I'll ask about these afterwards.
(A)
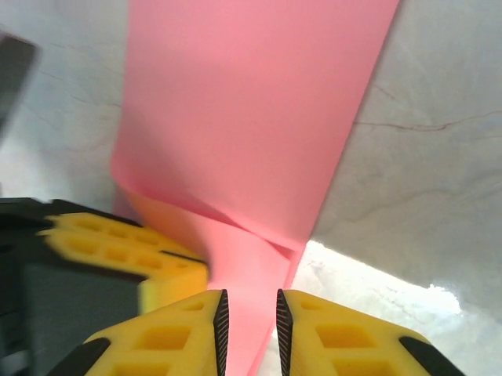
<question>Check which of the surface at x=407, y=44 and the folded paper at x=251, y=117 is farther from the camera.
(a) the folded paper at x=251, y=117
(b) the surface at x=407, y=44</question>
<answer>(a)</answer>
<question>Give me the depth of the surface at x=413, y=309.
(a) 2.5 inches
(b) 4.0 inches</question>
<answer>(b)</answer>
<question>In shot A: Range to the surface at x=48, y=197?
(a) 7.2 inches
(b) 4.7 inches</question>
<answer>(a)</answer>
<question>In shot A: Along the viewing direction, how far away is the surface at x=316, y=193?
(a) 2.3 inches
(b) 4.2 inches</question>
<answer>(b)</answer>
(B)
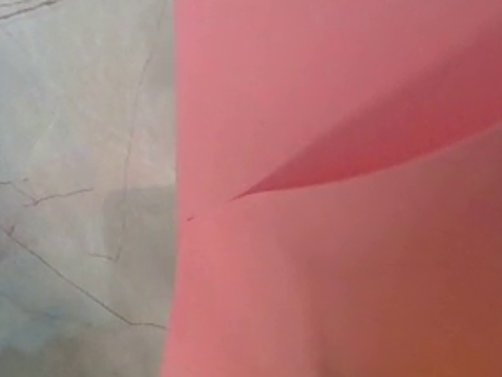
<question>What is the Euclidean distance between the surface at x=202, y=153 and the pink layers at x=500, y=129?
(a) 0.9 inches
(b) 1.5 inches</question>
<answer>(b)</answer>
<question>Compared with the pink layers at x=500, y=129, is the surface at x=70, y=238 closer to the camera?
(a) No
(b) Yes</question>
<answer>(a)</answer>
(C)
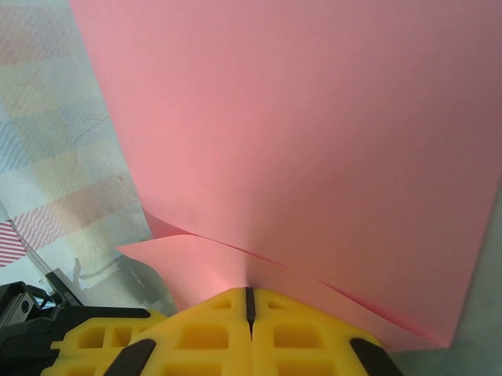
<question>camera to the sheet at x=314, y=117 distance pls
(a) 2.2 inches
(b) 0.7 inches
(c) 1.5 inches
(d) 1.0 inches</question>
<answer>(a)</answer>
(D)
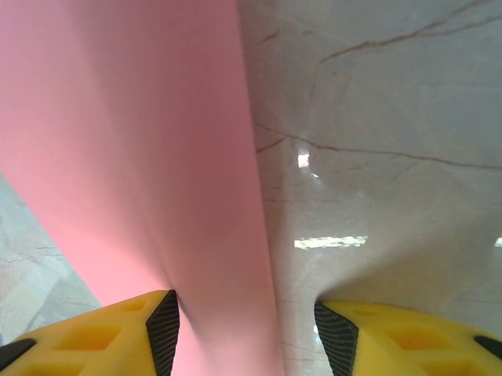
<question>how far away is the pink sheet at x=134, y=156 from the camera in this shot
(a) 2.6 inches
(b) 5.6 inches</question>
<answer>(a)</answer>
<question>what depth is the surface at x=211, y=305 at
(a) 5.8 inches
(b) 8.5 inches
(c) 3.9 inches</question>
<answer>(c)</answer>
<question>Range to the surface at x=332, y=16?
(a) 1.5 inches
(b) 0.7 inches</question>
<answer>(a)</answer>
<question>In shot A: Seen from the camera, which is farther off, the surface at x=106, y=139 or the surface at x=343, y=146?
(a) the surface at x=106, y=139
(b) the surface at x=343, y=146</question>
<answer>(a)</answer>
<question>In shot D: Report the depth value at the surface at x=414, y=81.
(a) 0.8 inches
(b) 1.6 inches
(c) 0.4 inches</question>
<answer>(b)</answer>
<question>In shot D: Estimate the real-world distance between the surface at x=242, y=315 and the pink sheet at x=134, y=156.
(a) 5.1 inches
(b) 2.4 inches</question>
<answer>(b)</answer>
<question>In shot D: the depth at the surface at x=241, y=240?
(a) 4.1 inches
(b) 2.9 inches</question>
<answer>(b)</answer>
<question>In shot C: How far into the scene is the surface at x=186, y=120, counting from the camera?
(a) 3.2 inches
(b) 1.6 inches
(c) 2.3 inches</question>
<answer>(a)</answer>
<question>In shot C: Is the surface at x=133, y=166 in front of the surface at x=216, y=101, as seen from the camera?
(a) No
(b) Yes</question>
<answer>(a)</answer>
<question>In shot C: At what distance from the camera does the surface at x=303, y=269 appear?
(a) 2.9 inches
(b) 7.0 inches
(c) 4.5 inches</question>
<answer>(a)</answer>
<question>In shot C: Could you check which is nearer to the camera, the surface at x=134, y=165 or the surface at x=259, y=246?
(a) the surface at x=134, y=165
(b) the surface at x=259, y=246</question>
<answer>(b)</answer>
